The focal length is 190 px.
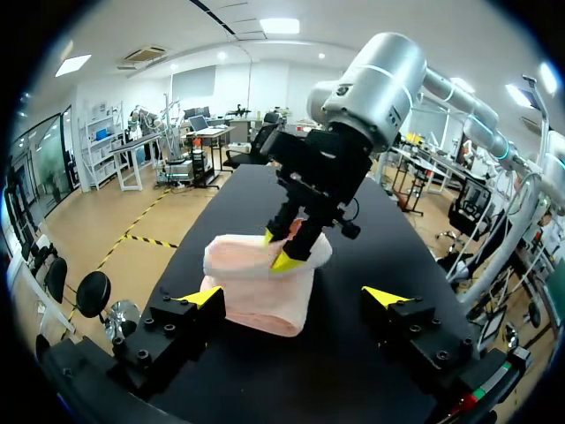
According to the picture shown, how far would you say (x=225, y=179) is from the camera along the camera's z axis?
8.167ft

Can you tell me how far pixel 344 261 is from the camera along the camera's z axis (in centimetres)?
40.2

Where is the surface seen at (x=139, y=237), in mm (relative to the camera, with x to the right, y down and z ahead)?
(-1447, 168, 1354)

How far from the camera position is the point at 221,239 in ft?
0.761

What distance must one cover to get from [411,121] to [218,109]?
5.046 m

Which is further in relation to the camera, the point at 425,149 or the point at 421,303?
the point at 425,149

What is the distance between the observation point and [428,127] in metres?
3.659

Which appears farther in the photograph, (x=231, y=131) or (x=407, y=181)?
(x=231, y=131)

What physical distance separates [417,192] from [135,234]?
382.2 centimetres

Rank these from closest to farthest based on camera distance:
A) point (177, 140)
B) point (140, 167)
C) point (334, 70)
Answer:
point (177, 140)
point (140, 167)
point (334, 70)

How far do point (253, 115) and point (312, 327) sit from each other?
4.421 m

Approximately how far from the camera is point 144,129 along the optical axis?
6.549ft

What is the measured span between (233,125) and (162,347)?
4.037m

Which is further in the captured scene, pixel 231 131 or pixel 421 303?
pixel 231 131

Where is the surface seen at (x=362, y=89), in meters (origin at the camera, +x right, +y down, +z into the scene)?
(0.071, -0.128, 0.142)

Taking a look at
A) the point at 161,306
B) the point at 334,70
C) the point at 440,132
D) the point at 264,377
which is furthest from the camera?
the point at 440,132

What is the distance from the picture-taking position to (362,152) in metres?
0.173

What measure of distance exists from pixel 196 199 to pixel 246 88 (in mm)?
3286

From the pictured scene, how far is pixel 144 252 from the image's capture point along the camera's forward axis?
1230 mm

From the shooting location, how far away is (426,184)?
308.2cm

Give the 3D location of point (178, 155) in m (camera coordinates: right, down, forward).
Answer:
(-1.623, -0.926, 2.261)

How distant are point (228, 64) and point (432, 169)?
472.8 cm

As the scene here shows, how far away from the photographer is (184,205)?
188.5 centimetres
